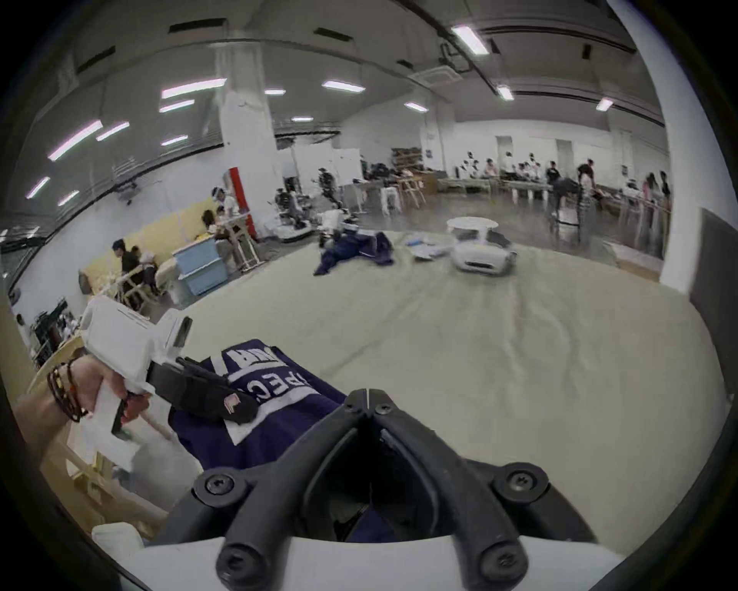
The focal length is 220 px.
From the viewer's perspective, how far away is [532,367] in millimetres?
285

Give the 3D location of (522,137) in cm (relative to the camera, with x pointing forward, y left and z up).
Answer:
(421.6, -448.4, 464.9)

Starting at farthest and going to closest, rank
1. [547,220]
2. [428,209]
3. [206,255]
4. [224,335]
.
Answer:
1. [428,209]
2. [547,220]
3. [206,255]
4. [224,335]

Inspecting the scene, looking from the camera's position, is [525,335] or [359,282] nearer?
[525,335]

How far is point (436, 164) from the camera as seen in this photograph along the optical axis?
21.232 ft

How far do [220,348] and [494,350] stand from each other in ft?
2.059

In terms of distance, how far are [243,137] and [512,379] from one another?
16.393 feet

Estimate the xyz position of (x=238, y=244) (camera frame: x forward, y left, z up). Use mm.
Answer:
(2816, 1920, 757)

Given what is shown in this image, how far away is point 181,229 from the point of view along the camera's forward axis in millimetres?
3386

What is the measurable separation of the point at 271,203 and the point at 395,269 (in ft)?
13.518

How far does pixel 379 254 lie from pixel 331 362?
47.0 cm

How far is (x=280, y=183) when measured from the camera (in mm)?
3778

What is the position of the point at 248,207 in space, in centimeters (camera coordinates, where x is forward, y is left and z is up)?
(364.0, 234.9, 172.0)

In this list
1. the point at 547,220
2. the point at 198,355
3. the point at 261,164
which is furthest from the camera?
the point at 261,164

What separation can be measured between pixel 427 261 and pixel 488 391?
19.98 inches

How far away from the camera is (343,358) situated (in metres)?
0.397

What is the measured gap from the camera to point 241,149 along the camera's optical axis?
123.41 inches

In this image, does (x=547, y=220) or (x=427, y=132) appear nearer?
(x=547, y=220)

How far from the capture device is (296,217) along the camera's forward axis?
11.347 feet

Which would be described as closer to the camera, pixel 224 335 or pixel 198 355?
pixel 198 355

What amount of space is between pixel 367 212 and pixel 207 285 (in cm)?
374.1

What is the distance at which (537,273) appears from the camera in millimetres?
528

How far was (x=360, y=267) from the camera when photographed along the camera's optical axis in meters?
0.755
